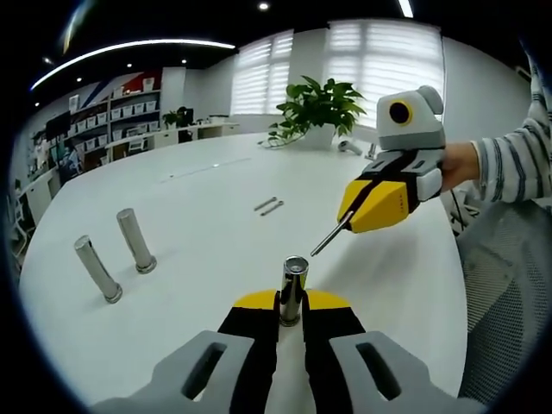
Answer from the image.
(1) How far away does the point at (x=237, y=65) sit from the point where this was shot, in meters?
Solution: about 3.16 m
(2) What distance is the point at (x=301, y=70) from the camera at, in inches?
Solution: about 92 in
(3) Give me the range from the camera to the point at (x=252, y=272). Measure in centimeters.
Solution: about 17 cm
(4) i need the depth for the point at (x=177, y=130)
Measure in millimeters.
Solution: about 2208 mm
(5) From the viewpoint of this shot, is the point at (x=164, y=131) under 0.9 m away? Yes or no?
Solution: no
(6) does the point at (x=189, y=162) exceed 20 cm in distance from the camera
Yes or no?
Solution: yes
